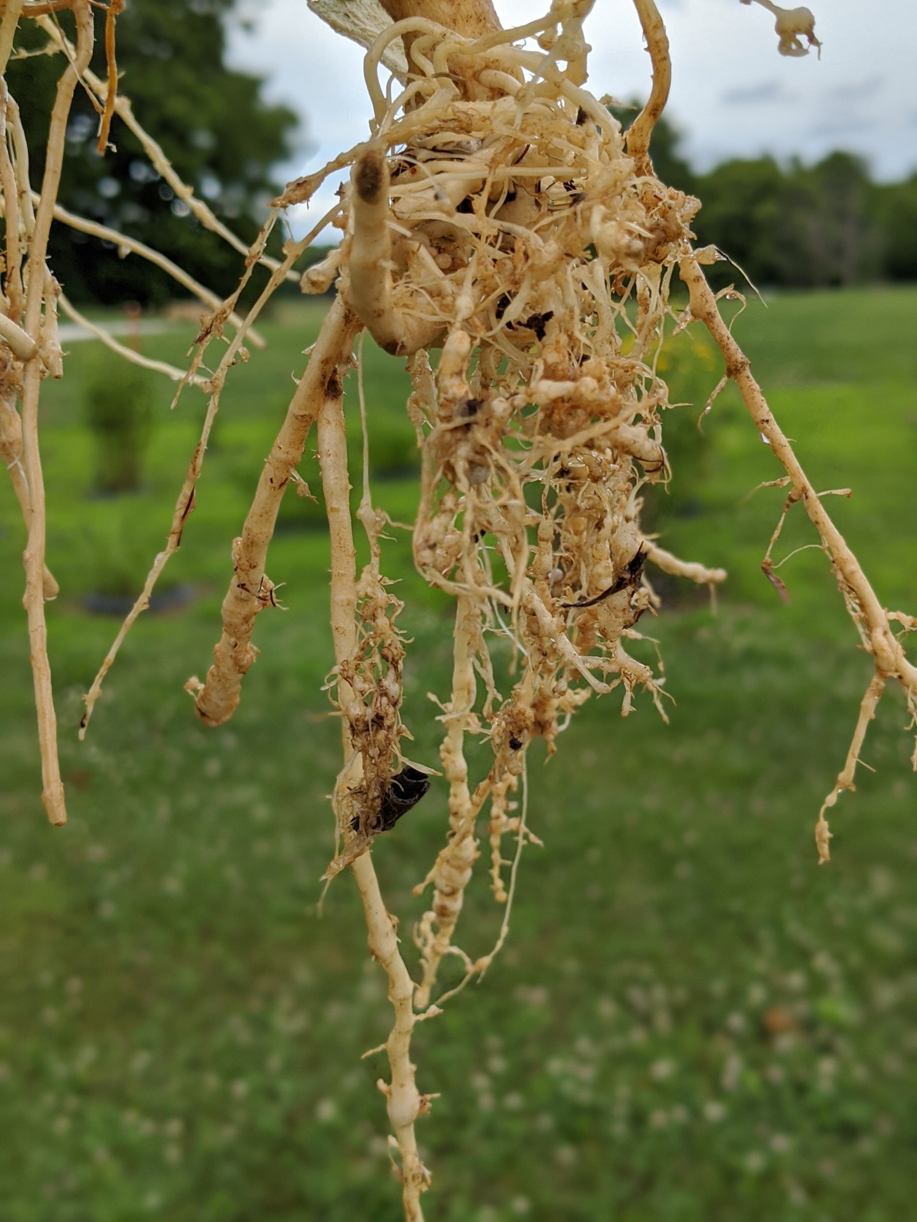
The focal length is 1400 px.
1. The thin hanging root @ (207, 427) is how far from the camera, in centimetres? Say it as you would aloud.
twenty-nine centimetres
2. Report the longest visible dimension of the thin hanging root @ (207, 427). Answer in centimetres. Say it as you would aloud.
twelve centimetres
